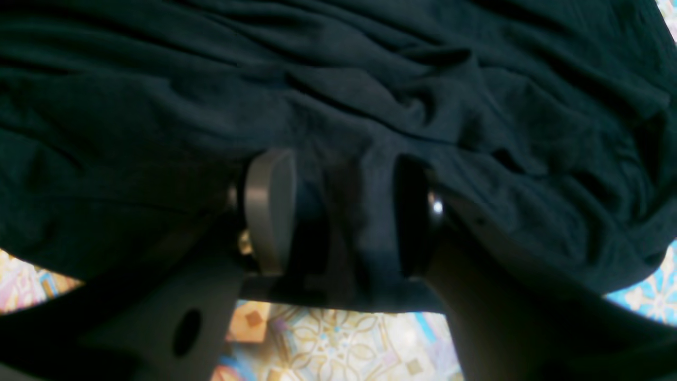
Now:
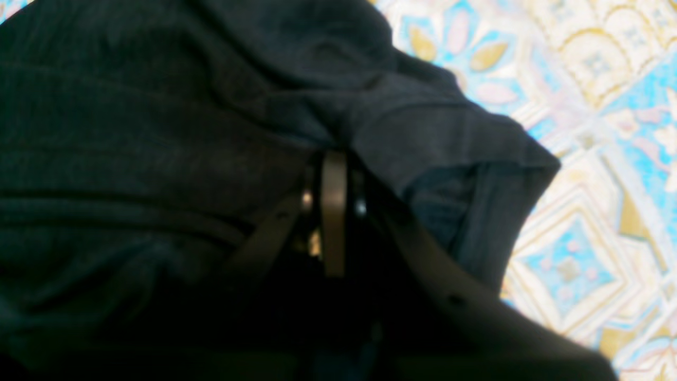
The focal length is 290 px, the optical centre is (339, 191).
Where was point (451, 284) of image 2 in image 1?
on the gripper
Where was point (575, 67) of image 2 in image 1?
out of view
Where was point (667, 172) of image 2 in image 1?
out of view
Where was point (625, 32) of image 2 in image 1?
out of view
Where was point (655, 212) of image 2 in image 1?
out of view
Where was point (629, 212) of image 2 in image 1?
out of view
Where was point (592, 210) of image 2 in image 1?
out of view
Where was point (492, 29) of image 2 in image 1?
out of view
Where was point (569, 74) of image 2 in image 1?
out of view
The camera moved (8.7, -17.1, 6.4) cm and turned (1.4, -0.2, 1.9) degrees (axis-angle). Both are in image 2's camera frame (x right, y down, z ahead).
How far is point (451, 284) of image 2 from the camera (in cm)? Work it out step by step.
Match in image 1: it moves with the camera, so can't triangulate
Estimated depth ≈ 6.2 cm
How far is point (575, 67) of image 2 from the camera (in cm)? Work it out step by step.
Match in image 1: out of view, so can't triangulate
Estimated depth ≈ 12.8 cm
